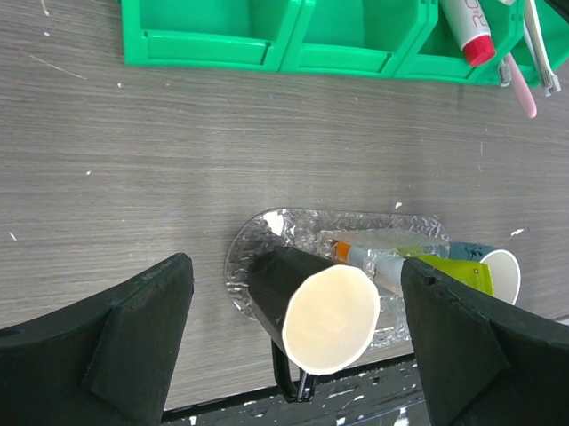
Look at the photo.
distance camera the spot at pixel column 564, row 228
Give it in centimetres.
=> Along the camera's viewing axis, the spot at pixel column 564, row 228 is 59.5 centimetres out.
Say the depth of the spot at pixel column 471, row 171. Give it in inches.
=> The estimated depth of the spot at pixel column 471, row 171 from the camera is 19.2 inches.
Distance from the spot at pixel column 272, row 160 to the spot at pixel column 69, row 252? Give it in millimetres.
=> The segment joining the spot at pixel column 69, row 252 and the spot at pixel column 272, row 160 has a length of 188 millimetres.
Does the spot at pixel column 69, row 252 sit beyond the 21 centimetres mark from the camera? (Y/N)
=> Y.
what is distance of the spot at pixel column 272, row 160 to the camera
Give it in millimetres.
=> From the viewpoint of this photo, the spot at pixel column 272, row 160 is 369 millimetres away.
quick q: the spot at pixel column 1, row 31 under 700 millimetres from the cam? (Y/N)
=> Y.
